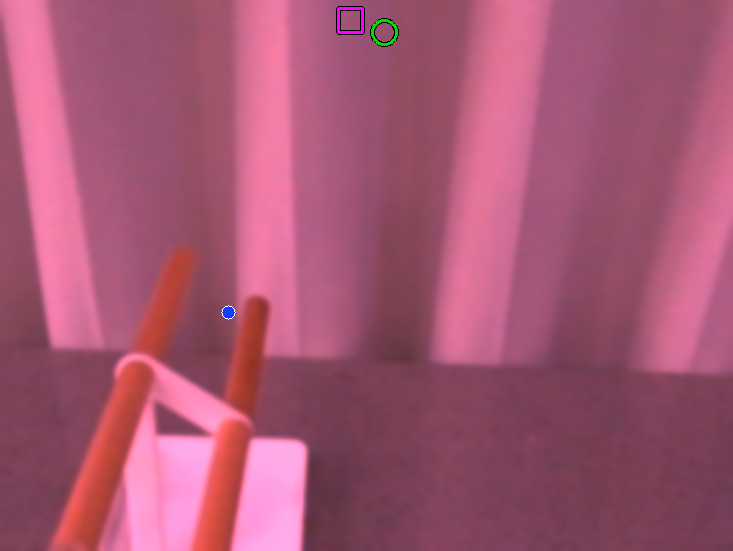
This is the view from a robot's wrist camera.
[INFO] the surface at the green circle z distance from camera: 629 millimetres
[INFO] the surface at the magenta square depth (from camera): 615 millimetres
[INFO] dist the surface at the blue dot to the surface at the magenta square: 236 millimetres
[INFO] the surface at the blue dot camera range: 728 millimetres
